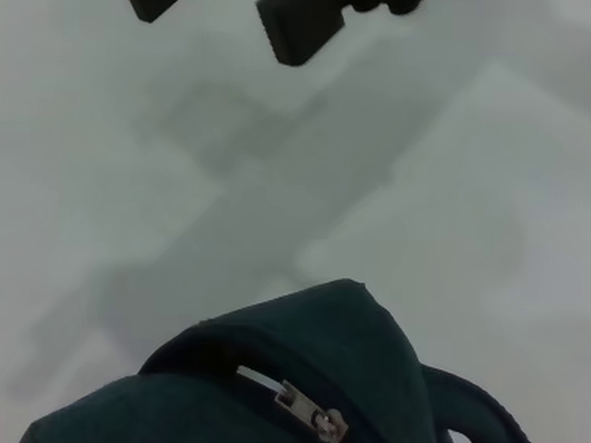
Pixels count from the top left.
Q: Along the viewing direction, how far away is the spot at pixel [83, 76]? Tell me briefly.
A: About 53.1 cm from the camera.
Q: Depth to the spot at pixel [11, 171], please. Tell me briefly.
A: Looks like 48.9 cm.
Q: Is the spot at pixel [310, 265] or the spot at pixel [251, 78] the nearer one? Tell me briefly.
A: The spot at pixel [310, 265] is nearer the lens.
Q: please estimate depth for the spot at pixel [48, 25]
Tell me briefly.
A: 55.9 cm, roughly.
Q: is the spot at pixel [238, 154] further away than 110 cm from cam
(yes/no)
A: no
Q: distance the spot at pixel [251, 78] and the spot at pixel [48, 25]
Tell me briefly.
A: Approximately 13.3 cm.
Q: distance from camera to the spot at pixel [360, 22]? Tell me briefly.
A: Depth: 55.7 cm.
